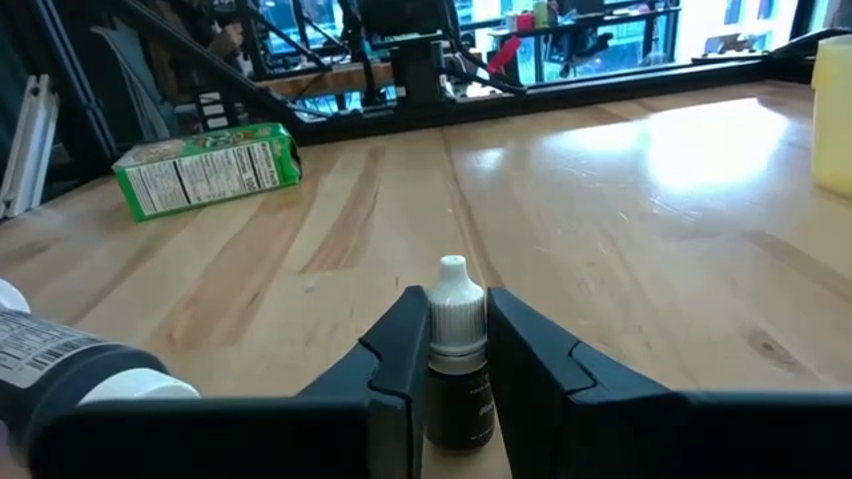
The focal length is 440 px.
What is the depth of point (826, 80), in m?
0.197
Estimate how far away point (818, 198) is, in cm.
20.2
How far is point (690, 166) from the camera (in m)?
0.262
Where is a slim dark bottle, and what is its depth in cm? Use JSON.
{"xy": [459, 401], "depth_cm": 9.9}
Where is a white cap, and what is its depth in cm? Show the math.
Position in the image: (457, 294)
Edges: (454, 255), (458, 355)
Span in pixels = sqrt((458 - 454)^2 + (355 - 255)^2) = 100 px
True span ≈ 2.2 cm
Distance from the camera = focal length * true span / span in pixels = 440 * 2.2 / 100 = 9.7 cm
